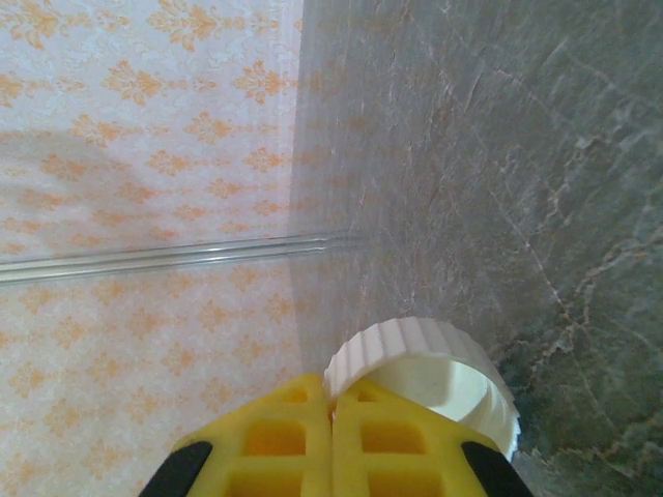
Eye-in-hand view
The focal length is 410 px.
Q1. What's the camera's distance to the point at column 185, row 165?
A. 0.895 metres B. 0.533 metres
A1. B

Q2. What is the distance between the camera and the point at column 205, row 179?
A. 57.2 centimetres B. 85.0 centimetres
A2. A

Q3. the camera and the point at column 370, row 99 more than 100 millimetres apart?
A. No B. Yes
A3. B

